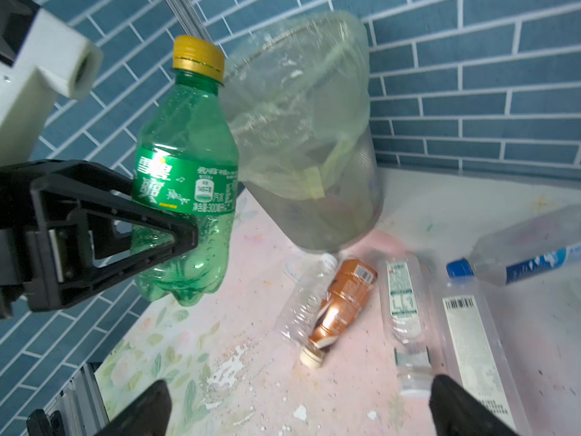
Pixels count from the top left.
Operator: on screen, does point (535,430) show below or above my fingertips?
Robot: below
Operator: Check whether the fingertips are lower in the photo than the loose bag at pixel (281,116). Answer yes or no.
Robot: yes
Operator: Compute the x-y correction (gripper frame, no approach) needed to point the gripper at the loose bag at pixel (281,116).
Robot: left by 0.5 inches, then up by 2.8 inches
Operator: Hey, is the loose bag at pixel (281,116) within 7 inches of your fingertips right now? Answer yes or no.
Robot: no
